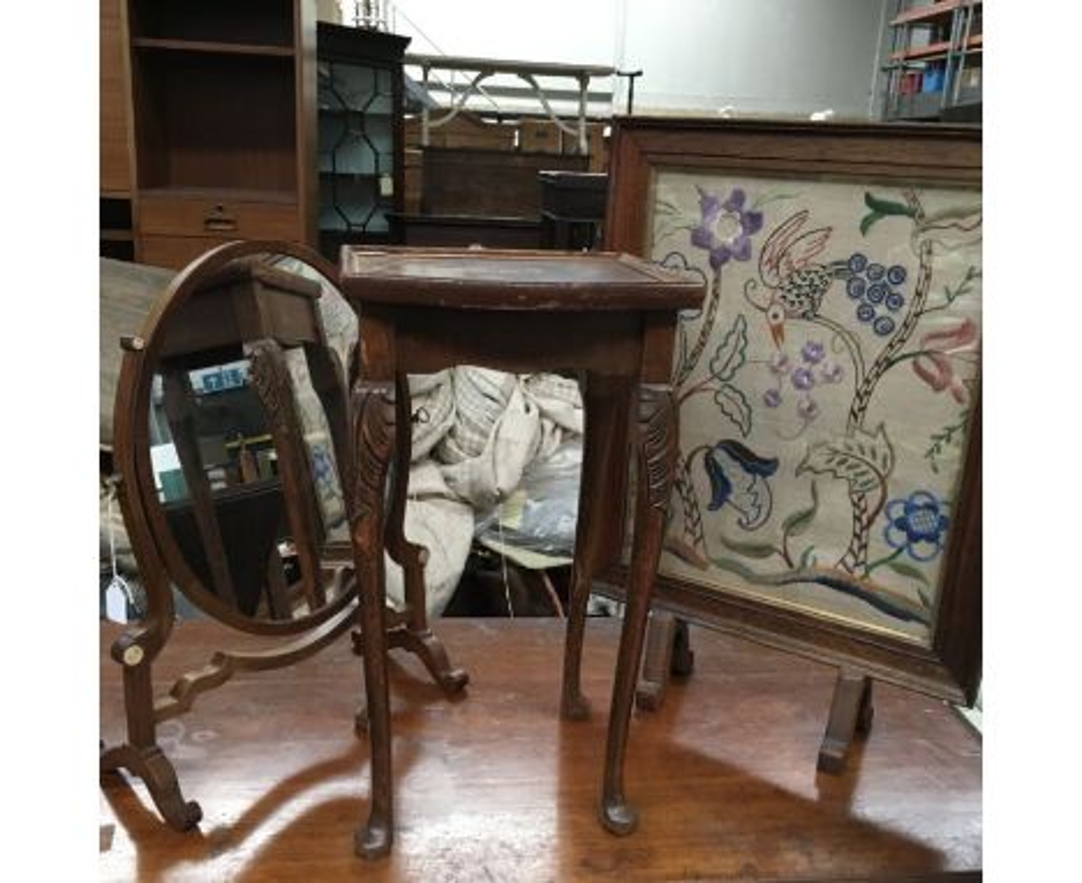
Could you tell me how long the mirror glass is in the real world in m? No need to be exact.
0.4

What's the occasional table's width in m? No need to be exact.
0.3

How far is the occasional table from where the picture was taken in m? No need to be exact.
1.2

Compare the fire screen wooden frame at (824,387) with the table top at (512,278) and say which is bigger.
fire screen wooden frame

